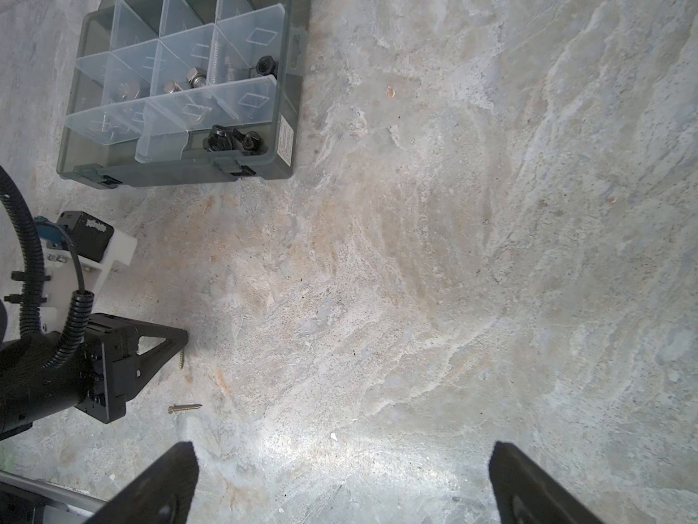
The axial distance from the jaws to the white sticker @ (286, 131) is 25.6 cm.
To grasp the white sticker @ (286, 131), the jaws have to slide left.
